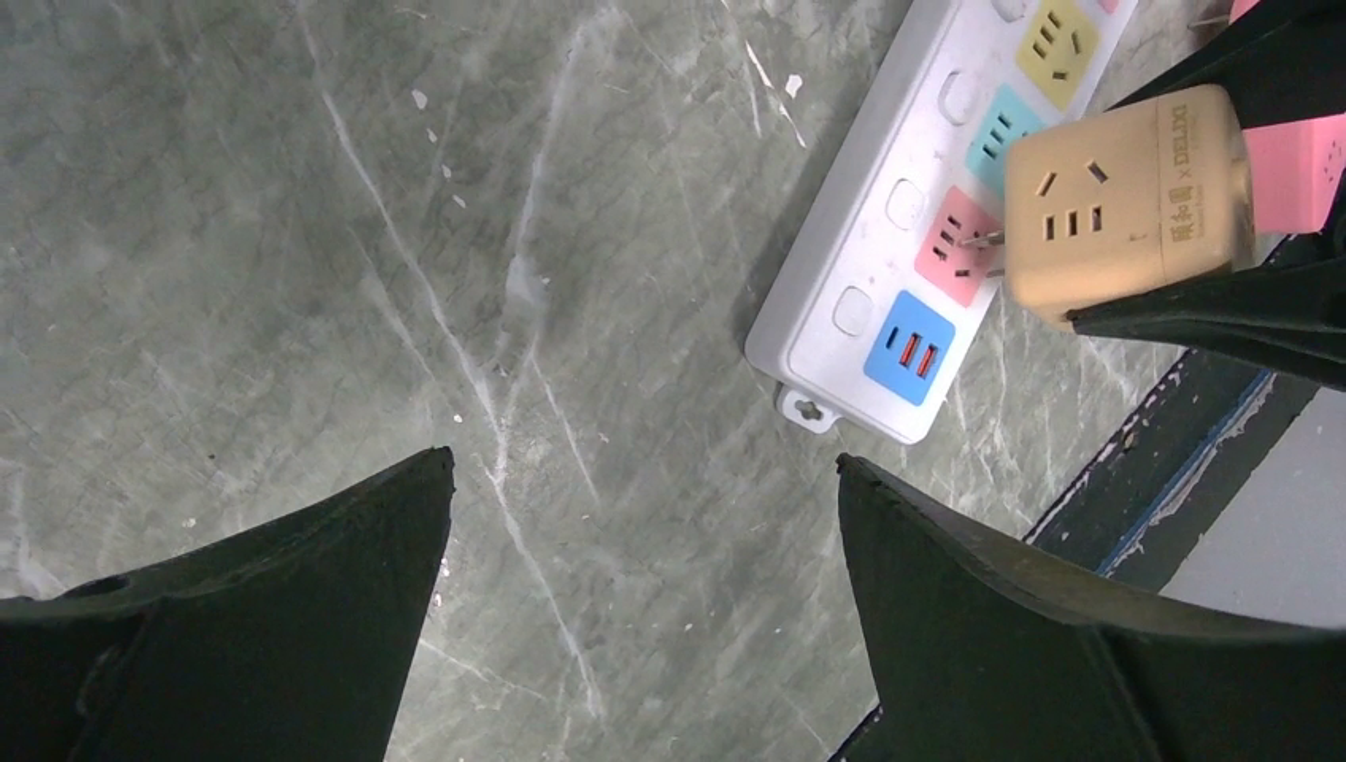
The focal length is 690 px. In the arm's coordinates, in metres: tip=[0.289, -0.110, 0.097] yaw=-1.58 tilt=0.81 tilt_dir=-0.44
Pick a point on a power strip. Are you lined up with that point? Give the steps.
Power strip: pixel (881, 294)
Where the gripper would land if it went straight down: (544, 395)
Offset right in the picture ≈ 0.114 m
Offset up in the picture ≈ 0.034 m
Picture right, in the arm's axes = (cos(yaw), sin(yaw)) = (cos(-1.58), sin(-1.58)) = (-0.009, -1.000)
Picture up, in the arm's axes = (-sin(yaw), cos(yaw)) = (1.000, -0.009)
Move = offset right × picture right + offset up × picture up = 0.114 × (-0.009, -1.000) + 0.034 × (1.000, -0.009) = (0.033, -0.114) m
Target = tip + move = (0.289, -0.110) + (0.033, -0.114) = (0.322, -0.224) m
Length of the move = √(0.033² + (-0.114)²) = 0.119 m
Lined up (within 0.02 m)? 0.119 ≥ 0.02, so no
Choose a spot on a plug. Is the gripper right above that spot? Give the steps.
Plug: pixel (1129, 207)
Where the gripper would land if it went straight down: (544, 395)
Offset right in the picture ≈ 0.145 m
Offset up in the picture ≈ 0.061 m
Picture right, in the arm's axes = (cos(yaw), sin(yaw)) = (cos(-1.58), sin(-1.58)) = (-0.009, -1.000)
Picture up, in the arm's axes = (-sin(yaw), cos(yaw)) = (1.000, -0.009)
Move = offset right × picture right + offset up × picture up = 0.145 × (-0.009, -1.000) + 0.061 × (1.000, -0.009) = (0.060, -0.146) m
Target = tip + move = (0.289, -0.110) + (0.060, -0.146) = (0.349, -0.256) m
Length of the move = √(0.060² + (-0.146)²) = 0.158 m
Lined up (within 0.02 m)? 0.158 ≥ 0.02, so no
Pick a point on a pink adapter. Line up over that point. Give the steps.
Pink adapter: pixel (1297, 151)
Where the gripper would land if it went straight down: (544, 395)
Offset right in the picture ≈ 0.363 m
Offset up in the picture ≈ 0.103 m
Picture right, in the arm's axes = (cos(yaw), sin(yaw)) = (cos(-1.58), sin(-1.58)) = (-0.009, -1.000)
Picture up, in the arm's axes = (-sin(yaw), cos(yaw)) = (1.000, -0.009)
Move = offset right × picture right + offset up × picture up = 0.363 × (-0.009, -1.000) + 0.103 × (1.000, -0.009) = (0.100, -0.364) m
Target = tip + move = (0.289, -0.110) + (0.100, -0.364) = (0.389, -0.474) m
Length of the move = √(0.100² + (-0.364)²) = 0.377 m
Lined up to begin with (within 0.02 m)? 0.377 ≥ 0.02, so no
